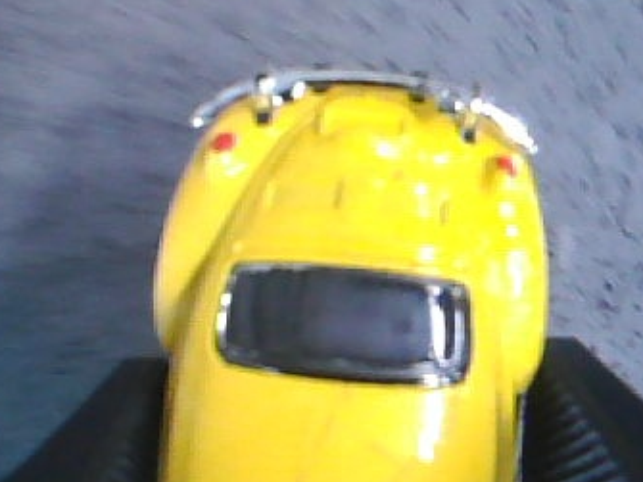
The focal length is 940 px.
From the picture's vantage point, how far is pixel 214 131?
0.364 feet

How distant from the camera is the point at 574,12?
0.203 m

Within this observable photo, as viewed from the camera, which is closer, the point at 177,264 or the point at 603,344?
the point at 177,264

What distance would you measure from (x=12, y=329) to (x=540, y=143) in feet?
0.454

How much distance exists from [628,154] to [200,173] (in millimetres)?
126

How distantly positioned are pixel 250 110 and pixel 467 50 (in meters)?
0.111

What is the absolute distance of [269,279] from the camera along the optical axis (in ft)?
0.329

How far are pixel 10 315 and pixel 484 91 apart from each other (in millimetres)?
130

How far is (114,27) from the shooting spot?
229 mm

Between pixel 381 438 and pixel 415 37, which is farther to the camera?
pixel 415 37

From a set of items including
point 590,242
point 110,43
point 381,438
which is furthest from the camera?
point 110,43

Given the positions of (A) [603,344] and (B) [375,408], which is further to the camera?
(A) [603,344]

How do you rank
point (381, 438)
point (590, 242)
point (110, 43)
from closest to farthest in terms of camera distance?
point (381, 438) → point (590, 242) → point (110, 43)

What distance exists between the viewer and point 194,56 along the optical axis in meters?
0.226

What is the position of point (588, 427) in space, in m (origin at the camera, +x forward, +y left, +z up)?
(0.098, -0.028, -0.019)

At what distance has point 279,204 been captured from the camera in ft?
0.340

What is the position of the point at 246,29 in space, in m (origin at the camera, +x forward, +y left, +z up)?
(0.222, 0.018, 0.050)

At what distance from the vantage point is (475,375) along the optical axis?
100 millimetres

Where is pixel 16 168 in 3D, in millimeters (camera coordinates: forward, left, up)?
(239, 76, 18)

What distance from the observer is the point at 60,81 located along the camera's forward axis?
23.3cm

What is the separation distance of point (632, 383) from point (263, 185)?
5.24 inches

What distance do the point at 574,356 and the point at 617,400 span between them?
0.012m

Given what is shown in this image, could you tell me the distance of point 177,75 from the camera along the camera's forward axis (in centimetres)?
22.7
